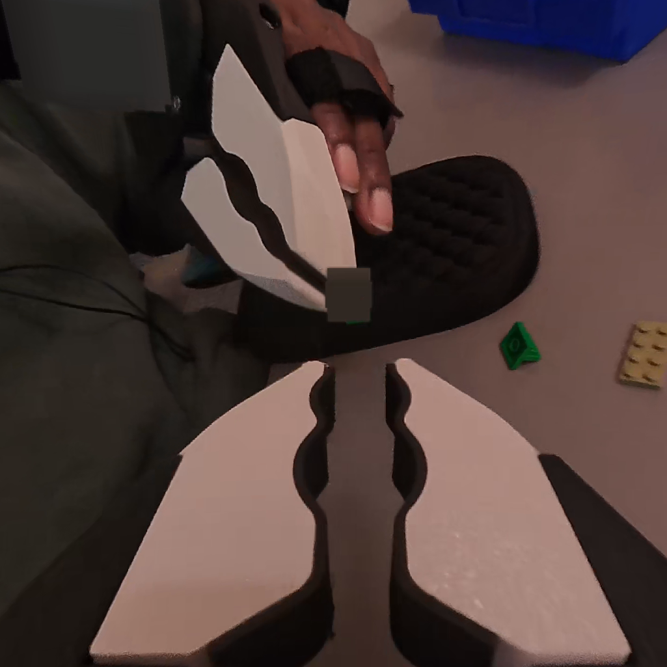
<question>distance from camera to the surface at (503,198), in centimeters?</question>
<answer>29.6 centimeters</answer>
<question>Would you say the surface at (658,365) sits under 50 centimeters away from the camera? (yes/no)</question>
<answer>yes</answer>
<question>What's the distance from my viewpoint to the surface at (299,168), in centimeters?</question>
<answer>17.7 centimeters</answer>
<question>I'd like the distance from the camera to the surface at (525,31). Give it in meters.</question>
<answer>0.393 meters</answer>
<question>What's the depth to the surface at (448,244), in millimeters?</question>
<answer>289 millimeters</answer>
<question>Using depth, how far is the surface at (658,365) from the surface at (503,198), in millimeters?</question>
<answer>127 millimeters</answer>
